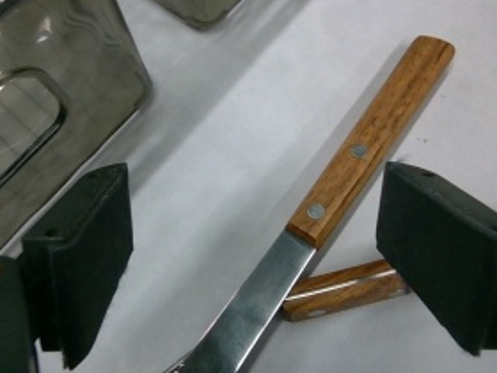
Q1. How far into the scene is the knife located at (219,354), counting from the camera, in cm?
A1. Roughly 11.7 centimeters

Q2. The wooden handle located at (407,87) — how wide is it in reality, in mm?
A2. Roughly 14 millimeters

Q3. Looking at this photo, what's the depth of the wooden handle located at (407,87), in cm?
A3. Roughly 14.4 centimeters

